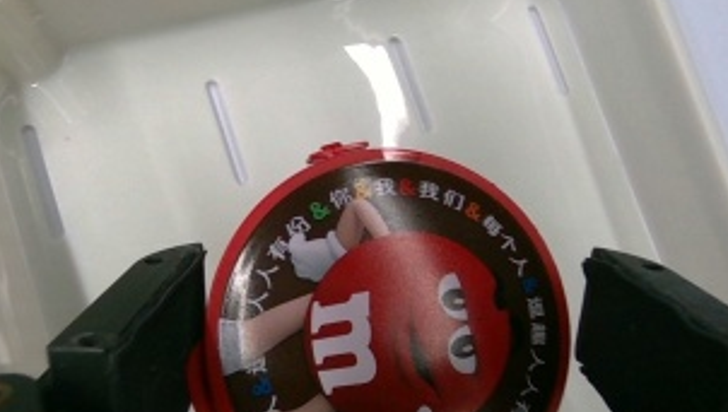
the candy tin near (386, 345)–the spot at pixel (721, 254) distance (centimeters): 13.5
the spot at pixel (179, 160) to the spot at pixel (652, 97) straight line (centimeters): 15.3
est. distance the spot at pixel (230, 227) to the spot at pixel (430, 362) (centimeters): 9.2
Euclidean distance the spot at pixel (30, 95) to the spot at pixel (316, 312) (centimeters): 12.7
